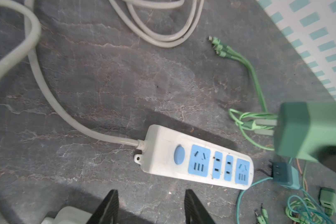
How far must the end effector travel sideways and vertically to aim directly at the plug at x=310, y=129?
11.2 cm right, then 3.8 cm up
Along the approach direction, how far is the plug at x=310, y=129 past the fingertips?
2.0 cm
